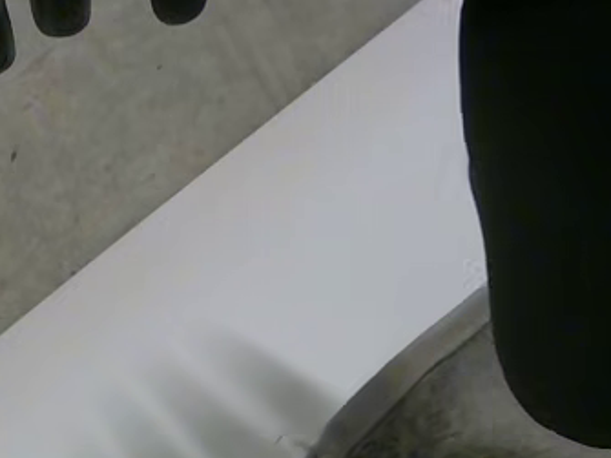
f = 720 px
Of pixel (192, 333) and pixel (70, 225), the more remote from the camera is pixel (70, 225).
Measured in 3D, the distance from pixel (192, 333) to pixel (154, 139) is 22.4 centimetres.
The photo places pixel (130, 62) at a depth of 54.6 centimetres.
The photo places pixel (163, 84) at a depth of 56.1 centimetres.
Along the camera's viewing axis, pixel (55, 161) is 52.6 centimetres out.
The scene depth at pixel (11, 296) is 52.0 centimetres.
Looking through the camera, pixel (154, 139) is about 56.3 centimetres away.
